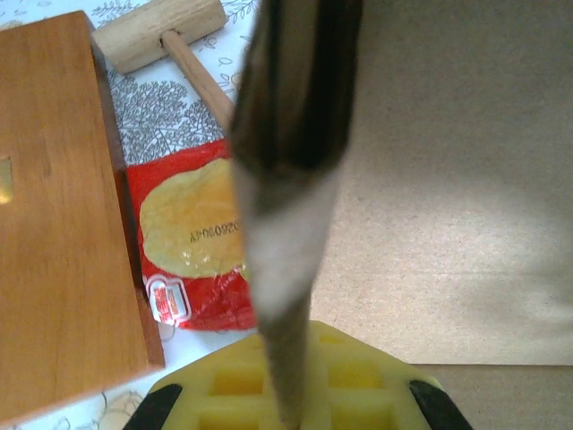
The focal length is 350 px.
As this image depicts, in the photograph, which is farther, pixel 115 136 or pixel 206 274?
pixel 115 136

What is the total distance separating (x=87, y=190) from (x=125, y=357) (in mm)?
78

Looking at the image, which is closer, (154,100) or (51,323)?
(51,323)

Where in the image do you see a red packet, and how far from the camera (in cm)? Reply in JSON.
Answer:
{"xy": [192, 233], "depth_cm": 14.1}

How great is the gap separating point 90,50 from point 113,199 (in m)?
0.098

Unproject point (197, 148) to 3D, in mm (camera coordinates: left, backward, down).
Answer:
(48, -183, -35)

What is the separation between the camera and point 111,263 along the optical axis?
5.69 inches

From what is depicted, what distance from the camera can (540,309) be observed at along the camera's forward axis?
14.6cm

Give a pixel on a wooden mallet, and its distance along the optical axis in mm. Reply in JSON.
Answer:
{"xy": [160, 26], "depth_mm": 193}

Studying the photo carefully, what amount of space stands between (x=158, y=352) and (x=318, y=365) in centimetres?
9.7

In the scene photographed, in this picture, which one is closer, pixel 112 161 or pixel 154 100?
pixel 112 161

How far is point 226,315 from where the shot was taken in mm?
135

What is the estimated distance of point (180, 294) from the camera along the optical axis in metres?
0.132

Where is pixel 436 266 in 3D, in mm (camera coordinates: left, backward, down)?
(-65, -154, 23)

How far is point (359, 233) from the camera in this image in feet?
0.527

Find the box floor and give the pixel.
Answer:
(448,179)

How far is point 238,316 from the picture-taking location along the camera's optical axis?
13.6 cm

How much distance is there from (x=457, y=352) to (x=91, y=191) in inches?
6.81

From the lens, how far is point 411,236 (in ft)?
0.523

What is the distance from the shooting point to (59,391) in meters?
0.126
